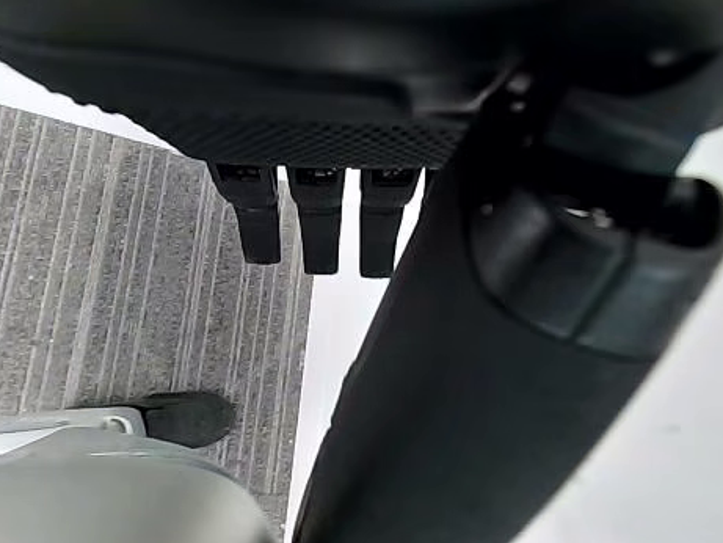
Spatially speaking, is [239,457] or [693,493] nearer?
[693,493]

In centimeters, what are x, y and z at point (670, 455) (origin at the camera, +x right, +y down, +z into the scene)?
(12.5, 7.5, 18.8)

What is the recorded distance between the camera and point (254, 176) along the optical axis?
11.2 centimetres

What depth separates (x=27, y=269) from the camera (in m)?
0.557

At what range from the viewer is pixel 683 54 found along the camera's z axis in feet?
0.153

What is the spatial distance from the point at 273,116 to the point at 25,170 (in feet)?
2.178

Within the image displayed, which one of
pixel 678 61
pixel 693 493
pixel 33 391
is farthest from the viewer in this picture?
pixel 33 391

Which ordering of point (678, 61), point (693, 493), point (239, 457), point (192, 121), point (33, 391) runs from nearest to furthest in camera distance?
point (678, 61) → point (192, 121) → point (693, 493) → point (33, 391) → point (239, 457)

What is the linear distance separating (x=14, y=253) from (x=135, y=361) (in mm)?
188

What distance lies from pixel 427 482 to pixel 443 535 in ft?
0.041

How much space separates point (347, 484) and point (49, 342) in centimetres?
60.9

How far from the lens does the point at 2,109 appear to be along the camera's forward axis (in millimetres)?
580

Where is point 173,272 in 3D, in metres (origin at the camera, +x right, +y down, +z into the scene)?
(-0.250, 0.002, 0.622)

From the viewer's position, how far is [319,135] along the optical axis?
0.246ft

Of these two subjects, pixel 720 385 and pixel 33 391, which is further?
pixel 33 391

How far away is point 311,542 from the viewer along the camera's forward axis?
0.078 meters

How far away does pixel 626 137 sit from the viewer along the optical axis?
4.9 centimetres

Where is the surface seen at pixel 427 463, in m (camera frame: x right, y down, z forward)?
(0.009, 0.025, 0.060)

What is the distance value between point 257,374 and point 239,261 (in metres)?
0.161

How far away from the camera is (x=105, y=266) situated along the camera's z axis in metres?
0.591

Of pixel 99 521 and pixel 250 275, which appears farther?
pixel 250 275

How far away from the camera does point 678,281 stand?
47 mm

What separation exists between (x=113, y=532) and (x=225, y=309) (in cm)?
57.3
